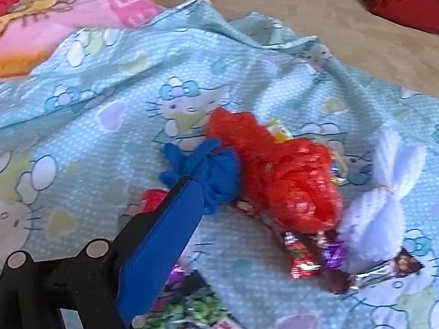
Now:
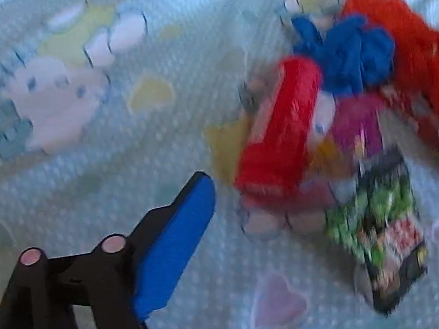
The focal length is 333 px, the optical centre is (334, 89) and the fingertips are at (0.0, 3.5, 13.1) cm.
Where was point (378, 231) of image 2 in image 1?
out of view
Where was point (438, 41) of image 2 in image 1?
[273, 158]
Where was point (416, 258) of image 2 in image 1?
out of view
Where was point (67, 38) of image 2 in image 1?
[2, 182]
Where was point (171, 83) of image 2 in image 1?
[73, 214]
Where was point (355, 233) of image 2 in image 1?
out of view
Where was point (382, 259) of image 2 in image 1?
out of view
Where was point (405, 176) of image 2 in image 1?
[213, 294]
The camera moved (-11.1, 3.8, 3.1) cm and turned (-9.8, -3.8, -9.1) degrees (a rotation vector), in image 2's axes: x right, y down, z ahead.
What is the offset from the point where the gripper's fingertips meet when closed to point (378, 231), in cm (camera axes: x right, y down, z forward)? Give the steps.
Match in image 1: out of view, so can't triangulate
Estimated depth ≈ 14.2 cm
Right of the camera ≈ 2.1 cm
Down from the camera ≈ 6.5 cm
Offset = (right, down, depth) − fingertips = (2.1, 6.5, 14.2) − (0.0, 3.5, 13.1) = (2.1, 3.0, 1.1) cm
If I closed now, would that point be between the fingertips? no
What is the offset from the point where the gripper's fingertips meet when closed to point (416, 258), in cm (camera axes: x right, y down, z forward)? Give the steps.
Match in image 1: out of view, so can't triangulate
Estimated depth ≈ 15.3 cm
Right of the camera ≈ 4.3 cm
Down from the camera ≈ 8.8 cm
Offset = (right, down, depth) − fingertips = (4.3, 8.8, 15.3) − (0.0, 3.5, 13.1) = (4.3, 5.3, 2.2) cm
If I closed now, would that point be between the fingertips? no
